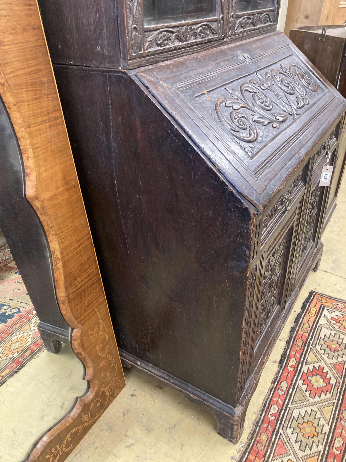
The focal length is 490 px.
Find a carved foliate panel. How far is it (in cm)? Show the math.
Position in the image: (244, 107)
Endpoints: (139, 70), (318, 140)
Size in the image = √((318 - 139)² + (140 - 70)²) = 192 px
True size ≈ 58.0 cm
Distance from the camera = focal length · true size / size in the image = 490 · 58.0 / 192 = 148.0 cm
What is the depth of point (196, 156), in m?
1.30
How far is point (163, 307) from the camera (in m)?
1.66
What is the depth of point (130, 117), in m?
1.35
